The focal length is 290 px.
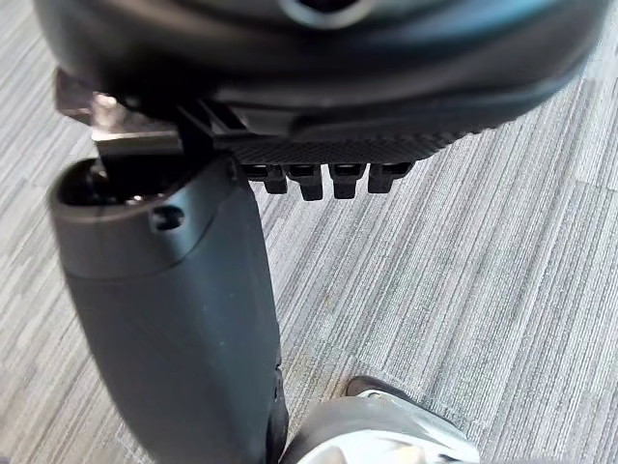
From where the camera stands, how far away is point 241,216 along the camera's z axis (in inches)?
2.44

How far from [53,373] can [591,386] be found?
1.13 m

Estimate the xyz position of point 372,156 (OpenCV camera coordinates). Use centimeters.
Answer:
(1.4, -1.9, 6.9)

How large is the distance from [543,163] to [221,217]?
70.6 centimetres

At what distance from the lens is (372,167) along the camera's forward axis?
0.11 metres

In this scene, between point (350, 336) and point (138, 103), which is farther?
point (350, 336)

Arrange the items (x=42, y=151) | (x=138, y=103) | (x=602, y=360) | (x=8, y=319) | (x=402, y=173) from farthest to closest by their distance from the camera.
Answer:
1. (x=42, y=151)
2. (x=8, y=319)
3. (x=602, y=360)
4. (x=402, y=173)
5. (x=138, y=103)

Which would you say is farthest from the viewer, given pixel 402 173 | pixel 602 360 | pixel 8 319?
pixel 8 319

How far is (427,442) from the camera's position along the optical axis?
0.595 feet

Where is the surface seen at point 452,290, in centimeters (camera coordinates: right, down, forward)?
(25.4, 10.0, 53.9)

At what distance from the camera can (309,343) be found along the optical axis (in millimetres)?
580

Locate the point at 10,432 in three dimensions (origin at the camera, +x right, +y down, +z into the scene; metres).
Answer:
(-0.779, 0.502, 0.710)

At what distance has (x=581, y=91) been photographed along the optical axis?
595mm

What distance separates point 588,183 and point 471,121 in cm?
68.6

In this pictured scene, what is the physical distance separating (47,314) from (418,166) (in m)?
1.05

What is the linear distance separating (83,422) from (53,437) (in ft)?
0.32

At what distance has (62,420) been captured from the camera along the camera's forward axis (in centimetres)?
67.7

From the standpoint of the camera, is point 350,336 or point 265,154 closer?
point 265,154

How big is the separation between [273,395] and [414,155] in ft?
0.23

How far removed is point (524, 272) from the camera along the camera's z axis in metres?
0.52

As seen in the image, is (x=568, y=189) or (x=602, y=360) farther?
(x=568, y=189)

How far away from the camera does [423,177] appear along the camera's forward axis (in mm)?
631

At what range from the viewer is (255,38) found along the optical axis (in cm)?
3.7
